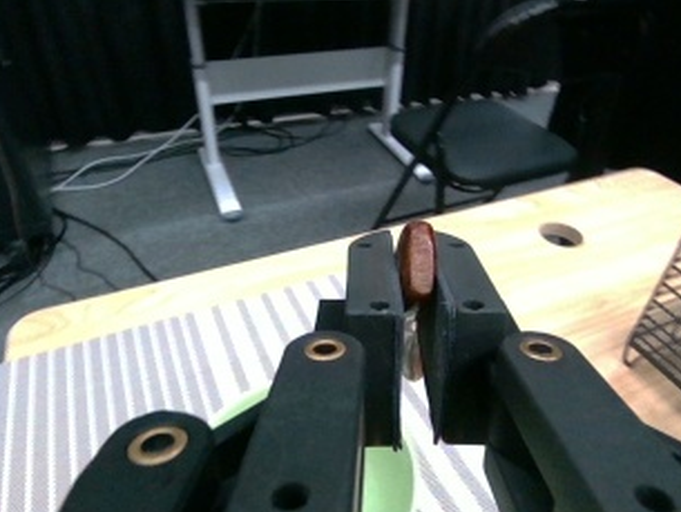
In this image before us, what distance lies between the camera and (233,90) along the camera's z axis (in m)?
1.797

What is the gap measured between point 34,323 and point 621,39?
109.6 centimetres

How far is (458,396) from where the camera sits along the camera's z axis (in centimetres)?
8.0

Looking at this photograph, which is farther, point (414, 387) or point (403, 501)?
point (414, 387)

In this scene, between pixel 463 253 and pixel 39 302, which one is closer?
pixel 463 253

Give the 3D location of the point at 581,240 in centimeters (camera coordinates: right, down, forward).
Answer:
(27.5, -1.8, 54.0)

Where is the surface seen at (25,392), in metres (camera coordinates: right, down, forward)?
(-0.234, 0.101, 0.367)

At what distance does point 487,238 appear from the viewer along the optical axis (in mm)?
537

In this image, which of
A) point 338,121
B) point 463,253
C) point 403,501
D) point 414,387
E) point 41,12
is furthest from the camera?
point 338,121

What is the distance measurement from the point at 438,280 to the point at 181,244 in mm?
1510

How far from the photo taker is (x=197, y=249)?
4.917 feet

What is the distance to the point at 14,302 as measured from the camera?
1.298 metres

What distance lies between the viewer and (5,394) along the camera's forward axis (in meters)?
0.364

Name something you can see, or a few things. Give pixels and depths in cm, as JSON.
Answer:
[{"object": "spoon", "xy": [418, 260], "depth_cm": 9.3}, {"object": "green bowl", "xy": [378, 481], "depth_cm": 28.6}]

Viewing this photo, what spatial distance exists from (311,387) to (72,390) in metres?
0.373

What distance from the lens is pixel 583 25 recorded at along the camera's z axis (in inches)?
36.53

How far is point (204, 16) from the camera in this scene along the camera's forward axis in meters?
1.785

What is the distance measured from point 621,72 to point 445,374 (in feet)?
3.771
